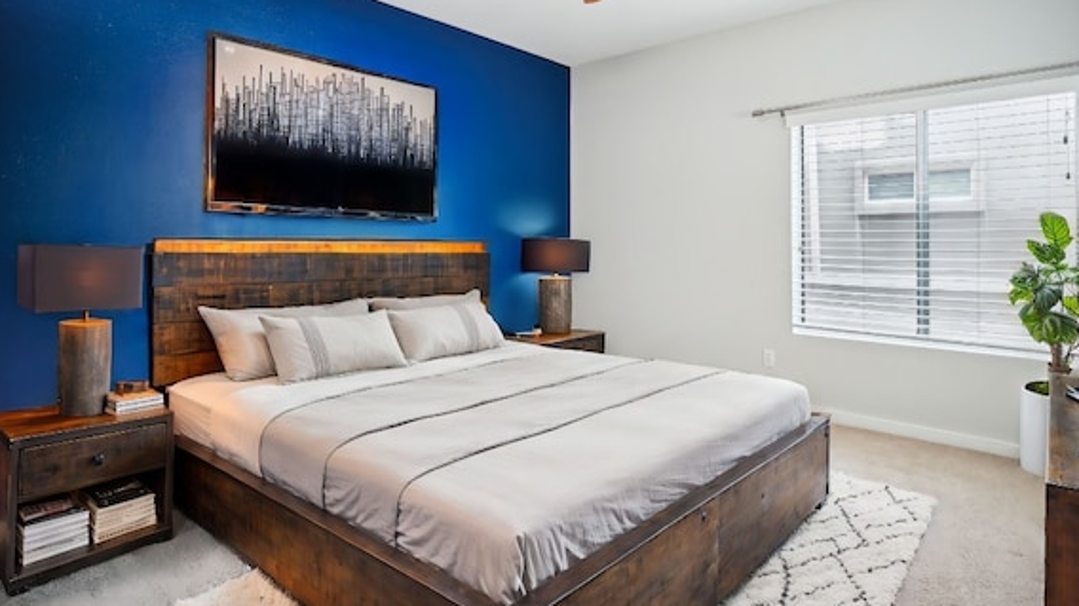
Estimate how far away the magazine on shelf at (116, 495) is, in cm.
247.3
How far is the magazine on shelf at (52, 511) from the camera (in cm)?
230.5
